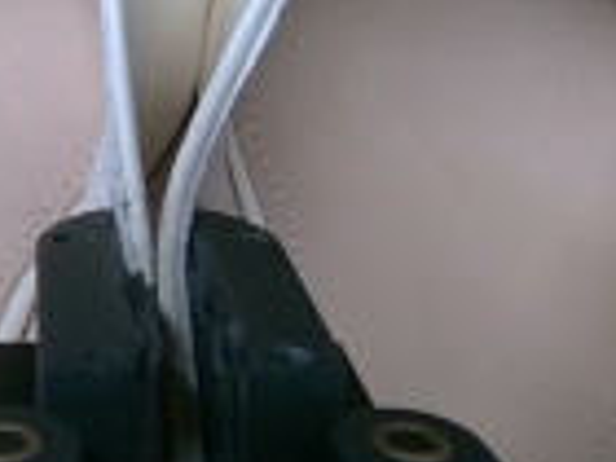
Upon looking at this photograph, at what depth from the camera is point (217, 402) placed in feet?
0.277

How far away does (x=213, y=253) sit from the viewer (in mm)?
97

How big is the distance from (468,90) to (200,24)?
48 mm

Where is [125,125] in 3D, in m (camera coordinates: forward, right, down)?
(0.111, -0.021, -0.012)

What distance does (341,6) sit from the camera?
0.168 meters

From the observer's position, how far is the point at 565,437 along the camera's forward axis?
16.3 centimetres

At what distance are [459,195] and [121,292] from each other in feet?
0.298

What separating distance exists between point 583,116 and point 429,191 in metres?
0.026

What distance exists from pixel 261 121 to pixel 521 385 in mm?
60

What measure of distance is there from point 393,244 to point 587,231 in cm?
2.9

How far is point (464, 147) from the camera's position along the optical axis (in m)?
0.169

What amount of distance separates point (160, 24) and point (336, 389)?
0.232 feet

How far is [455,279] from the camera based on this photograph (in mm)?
170

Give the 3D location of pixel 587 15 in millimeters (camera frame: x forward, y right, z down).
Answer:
(164, 42, -34)

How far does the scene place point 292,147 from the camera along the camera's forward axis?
0.553ft

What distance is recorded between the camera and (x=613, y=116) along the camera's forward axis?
163 millimetres

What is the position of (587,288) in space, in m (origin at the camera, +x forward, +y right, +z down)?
(0.164, 0.042, 0.009)

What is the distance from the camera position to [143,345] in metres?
0.081
